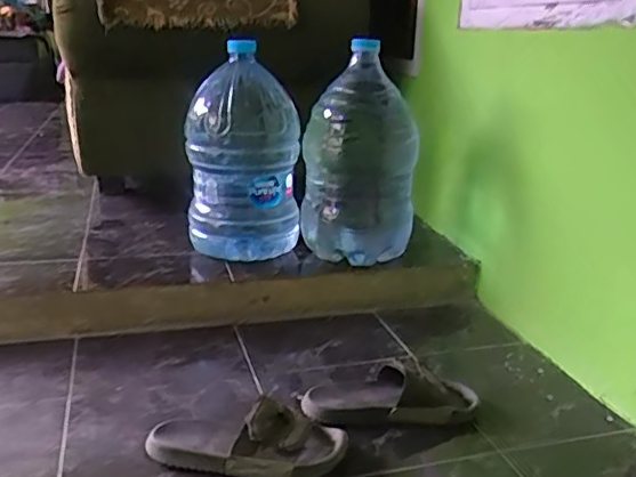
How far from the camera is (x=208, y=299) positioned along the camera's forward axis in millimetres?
1205

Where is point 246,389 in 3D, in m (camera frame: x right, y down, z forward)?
(-0.114, 0.240, 1.020)

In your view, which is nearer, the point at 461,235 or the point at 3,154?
the point at 461,235

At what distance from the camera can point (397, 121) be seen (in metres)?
1.20

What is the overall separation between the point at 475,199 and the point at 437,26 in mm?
384

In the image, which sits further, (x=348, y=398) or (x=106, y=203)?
(x=106, y=203)

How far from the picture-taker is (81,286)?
118.4 cm

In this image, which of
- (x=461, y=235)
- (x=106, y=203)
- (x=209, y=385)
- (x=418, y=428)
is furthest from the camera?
(x=106, y=203)

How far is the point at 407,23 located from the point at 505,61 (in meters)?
0.36

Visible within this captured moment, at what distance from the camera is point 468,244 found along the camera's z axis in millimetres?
1339

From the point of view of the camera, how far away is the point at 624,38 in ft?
3.07

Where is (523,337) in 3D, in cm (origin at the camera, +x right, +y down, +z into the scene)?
(37.9, 18.2, 118.7)

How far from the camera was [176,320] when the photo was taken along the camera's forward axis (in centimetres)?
116.6

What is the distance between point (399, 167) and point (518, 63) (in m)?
0.29

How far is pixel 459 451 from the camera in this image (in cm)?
88.1

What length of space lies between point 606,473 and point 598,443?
0.05 m

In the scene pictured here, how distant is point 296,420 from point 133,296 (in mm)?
465

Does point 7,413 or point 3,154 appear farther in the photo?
point 3,154

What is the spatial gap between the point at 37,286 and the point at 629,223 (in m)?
0.99

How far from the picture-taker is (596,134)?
3.361 feet

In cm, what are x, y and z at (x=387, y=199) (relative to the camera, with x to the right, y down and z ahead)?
(13.5, -7.6, 124.6)

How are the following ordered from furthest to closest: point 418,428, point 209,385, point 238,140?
point 238,140 > point 209,385 > point 418,428

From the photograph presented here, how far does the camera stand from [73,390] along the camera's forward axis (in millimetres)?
993
